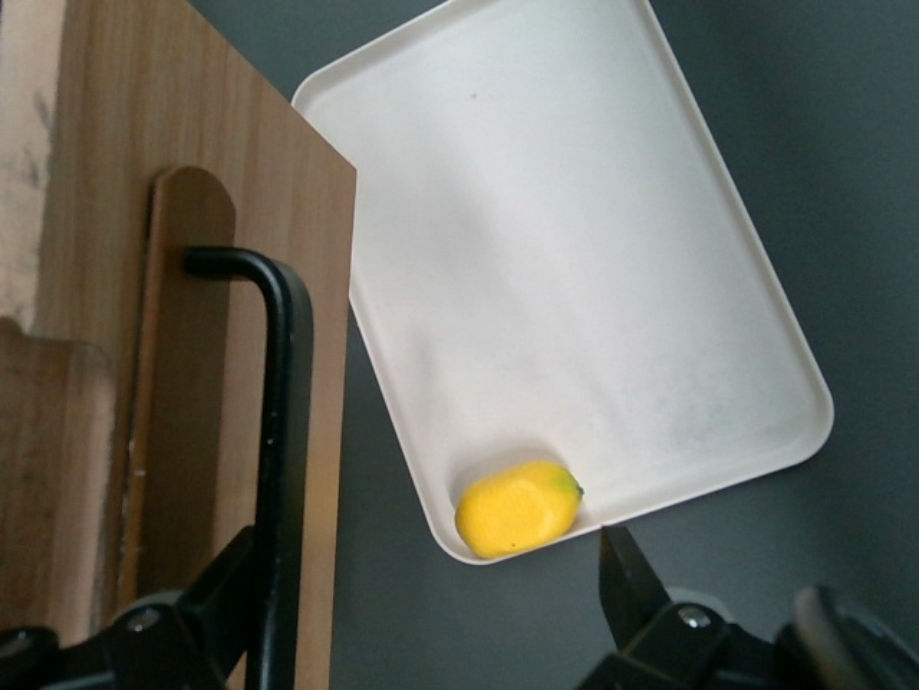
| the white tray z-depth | 38 centimeters |
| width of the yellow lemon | 5 centimeters |
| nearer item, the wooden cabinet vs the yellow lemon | The wooden cabinet |
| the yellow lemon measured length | 8 centimeters |
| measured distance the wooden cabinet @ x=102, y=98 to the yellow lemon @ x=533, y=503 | 29 centimeters |
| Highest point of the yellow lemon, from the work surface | 4 centimeters |
